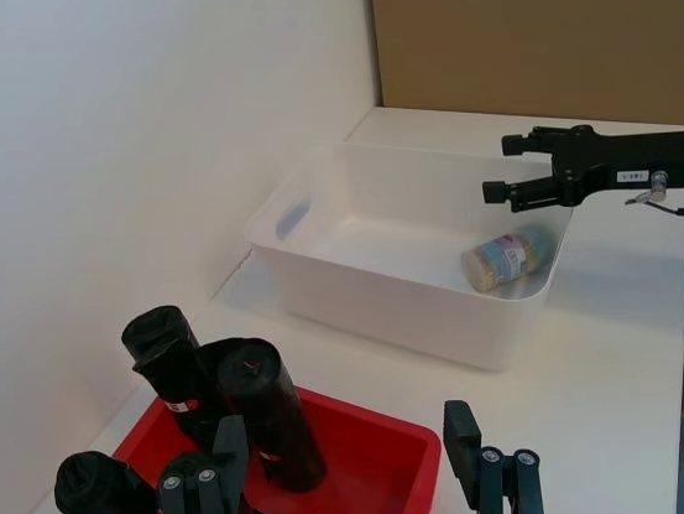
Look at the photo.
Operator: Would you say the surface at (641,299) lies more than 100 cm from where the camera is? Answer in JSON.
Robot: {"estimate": false}
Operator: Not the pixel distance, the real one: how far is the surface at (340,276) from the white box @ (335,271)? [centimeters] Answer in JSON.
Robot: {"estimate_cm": 0.7}
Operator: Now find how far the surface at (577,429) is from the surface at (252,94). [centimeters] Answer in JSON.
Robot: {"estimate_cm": 50.5}
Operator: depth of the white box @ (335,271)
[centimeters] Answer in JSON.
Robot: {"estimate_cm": 45.5}
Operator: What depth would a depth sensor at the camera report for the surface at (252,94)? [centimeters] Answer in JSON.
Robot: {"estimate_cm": 60.8}
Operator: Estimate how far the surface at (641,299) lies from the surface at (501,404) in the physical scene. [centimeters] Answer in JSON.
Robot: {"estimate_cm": 19.4}
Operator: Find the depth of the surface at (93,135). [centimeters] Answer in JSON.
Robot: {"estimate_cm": 43.0}
